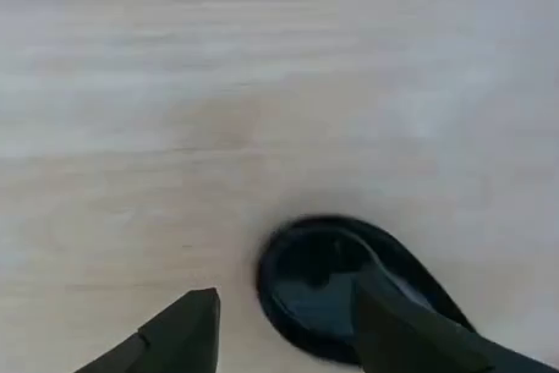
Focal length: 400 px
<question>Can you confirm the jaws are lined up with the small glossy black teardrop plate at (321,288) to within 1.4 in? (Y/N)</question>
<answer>Y</answer>
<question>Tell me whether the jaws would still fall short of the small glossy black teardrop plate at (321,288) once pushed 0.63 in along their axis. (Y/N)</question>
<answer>Y</answer>
